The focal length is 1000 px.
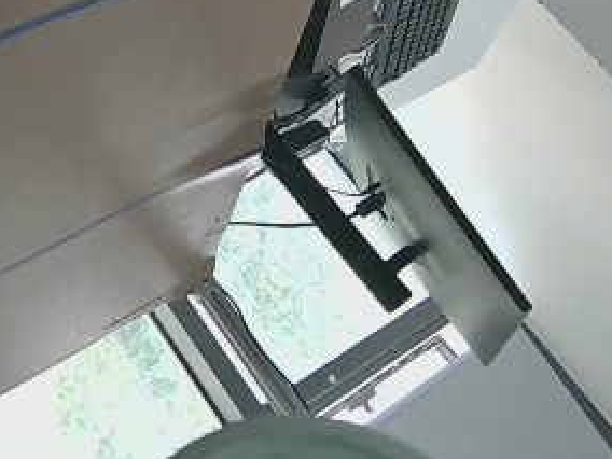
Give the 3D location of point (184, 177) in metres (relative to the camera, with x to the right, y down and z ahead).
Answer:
(-0.140, -0.059, 1.144)

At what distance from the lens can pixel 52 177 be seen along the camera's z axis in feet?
3.067

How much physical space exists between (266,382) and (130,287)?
0.291m

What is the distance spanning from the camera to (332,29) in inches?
45.85

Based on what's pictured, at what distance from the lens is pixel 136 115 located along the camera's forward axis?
37.03 inches

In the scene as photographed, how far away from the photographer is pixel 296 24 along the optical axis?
100.1 cm

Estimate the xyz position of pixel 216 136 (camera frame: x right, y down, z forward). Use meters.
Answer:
(-0.099, -0.103, 1.107)

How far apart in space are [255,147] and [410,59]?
18.00 inches

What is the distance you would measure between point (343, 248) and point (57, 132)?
542 mm

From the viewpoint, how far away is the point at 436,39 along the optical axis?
157.6 centimetres

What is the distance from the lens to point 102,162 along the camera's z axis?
38.44 inches

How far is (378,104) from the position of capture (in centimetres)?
109.6

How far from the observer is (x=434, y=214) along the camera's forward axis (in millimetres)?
1125

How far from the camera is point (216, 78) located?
0.984 m

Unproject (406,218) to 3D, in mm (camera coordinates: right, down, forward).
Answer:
(124, -14, 1263)
